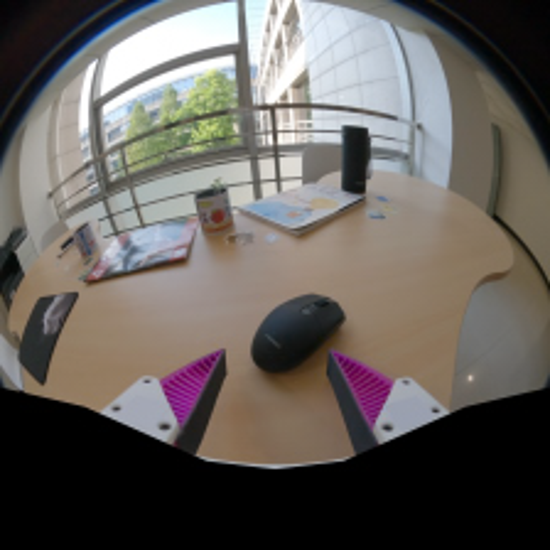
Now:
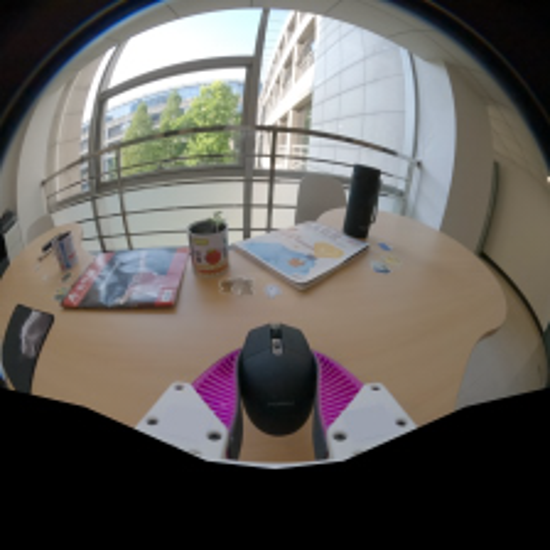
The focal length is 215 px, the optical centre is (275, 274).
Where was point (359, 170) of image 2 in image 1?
[347, 130]
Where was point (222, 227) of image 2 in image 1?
[223, 189]
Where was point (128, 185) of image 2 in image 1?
[137, 180]
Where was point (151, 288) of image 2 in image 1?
[166, 250]
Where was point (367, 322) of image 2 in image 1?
[359, 257]
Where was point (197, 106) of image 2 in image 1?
[195, 97]
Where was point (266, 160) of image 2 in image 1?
[269, 137]
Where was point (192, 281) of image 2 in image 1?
[202, 240]
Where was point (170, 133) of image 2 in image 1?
[171, 126]
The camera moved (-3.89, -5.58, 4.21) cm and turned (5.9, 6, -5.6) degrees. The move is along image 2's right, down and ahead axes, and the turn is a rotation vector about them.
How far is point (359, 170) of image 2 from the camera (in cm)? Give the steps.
Same point in image 1: (347, 130)
Lens distortion: too large to triangulate
Depth: about 50.0 cm
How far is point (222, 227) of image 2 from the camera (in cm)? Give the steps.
Same point in image 1: (223, 189)
Lens distortion: too large to triangulate
Depth: about 36.0 cm
